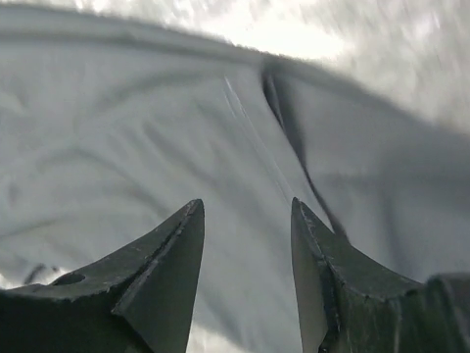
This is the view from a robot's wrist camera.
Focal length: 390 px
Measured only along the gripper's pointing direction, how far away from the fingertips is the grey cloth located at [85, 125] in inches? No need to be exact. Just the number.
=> 4
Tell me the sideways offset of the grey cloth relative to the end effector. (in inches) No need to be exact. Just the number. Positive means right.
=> -5
